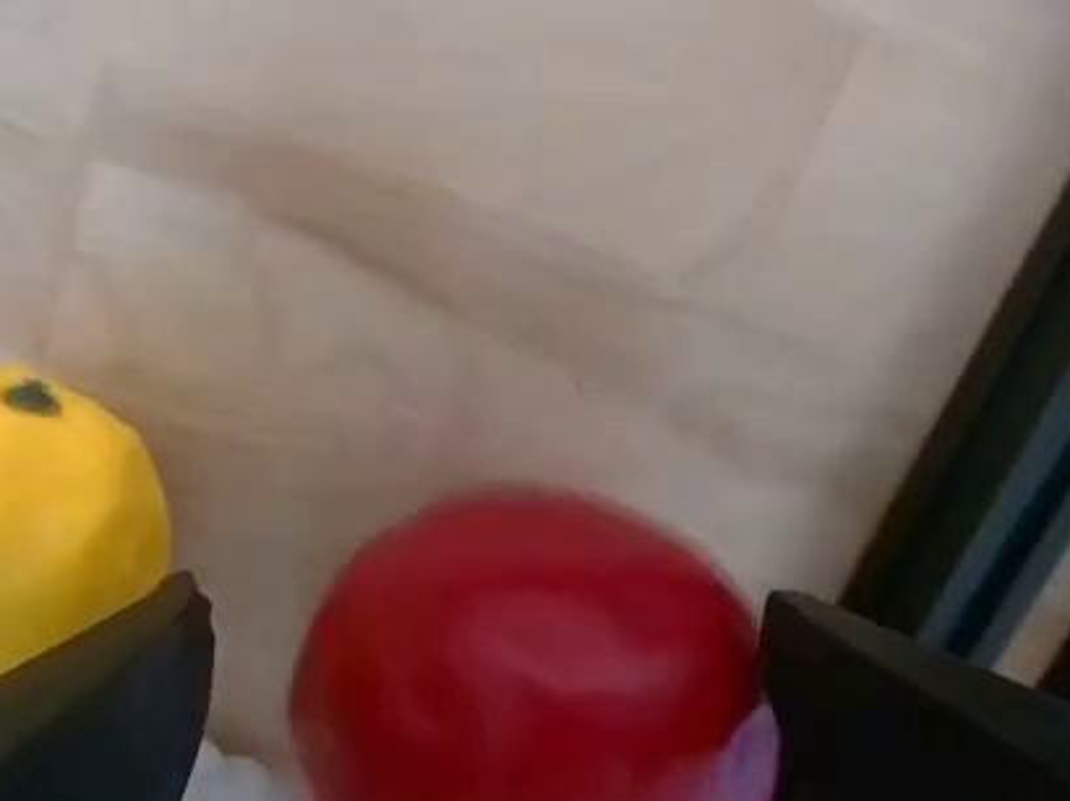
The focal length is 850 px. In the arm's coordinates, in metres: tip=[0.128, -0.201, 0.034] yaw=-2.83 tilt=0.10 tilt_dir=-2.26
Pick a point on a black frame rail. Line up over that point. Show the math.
Black frame rail: pixel (1045, 392)
Where the gripper would land: (504, 615)
Offset right in the picture ≈ 0.098 m
Offset up in the picture ≈ 0.021 m
Picture right, in the arm's axes = (cos(yaw), sin(yaw)) = (cos(-2.83), sin(-2.83)) = (-0.952, -0.307)
Picture up, in the arm's axes = (-sin(yaw), cos(yaw)) = (0.307, -0.952)
Move = offset right * picture right + offset up * picture up = 0.098 * (-0.952, -0.307) + 0.021 * (0.307, -0.952) = (-0.087, -0.050) m
New position = tip + move = (0.128, -0.201) + (-0.087, -0.050) = (0.041, -0.251) m
Length of the move = sqrt((-0.087)^2 + (-0.050)^2) = 0.100 m
Lined up to begin with (within 0.02 m)? 0.100 >= 0.02, so no
